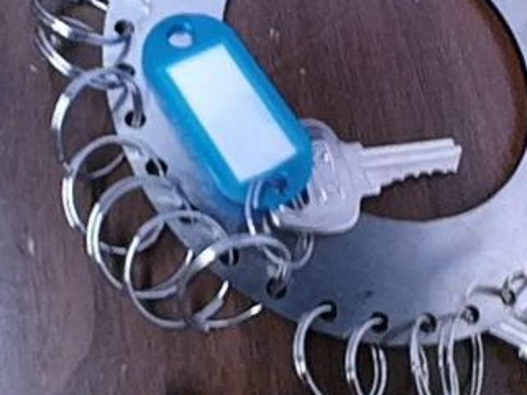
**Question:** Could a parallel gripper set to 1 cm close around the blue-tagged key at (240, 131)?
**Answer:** nope

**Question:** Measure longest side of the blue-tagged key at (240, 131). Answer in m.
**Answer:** Roughly 0.049 m at its longest.

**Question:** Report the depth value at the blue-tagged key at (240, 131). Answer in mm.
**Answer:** Approximately 113 mm.

